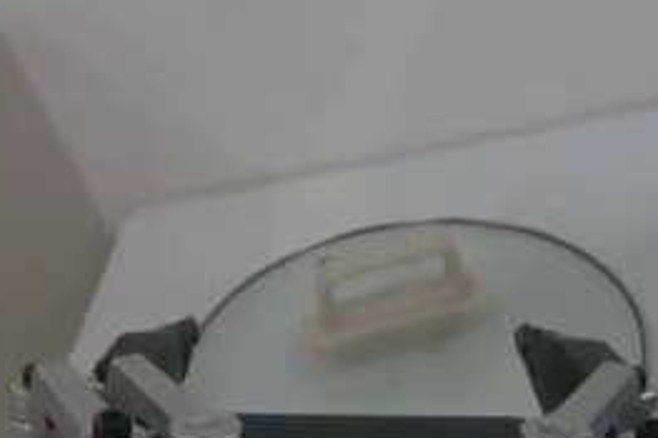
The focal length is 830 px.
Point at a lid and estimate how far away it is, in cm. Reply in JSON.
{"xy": [366, 329], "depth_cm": 47.8}
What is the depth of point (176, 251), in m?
0.667
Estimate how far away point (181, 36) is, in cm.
69.5
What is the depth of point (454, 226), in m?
0.604
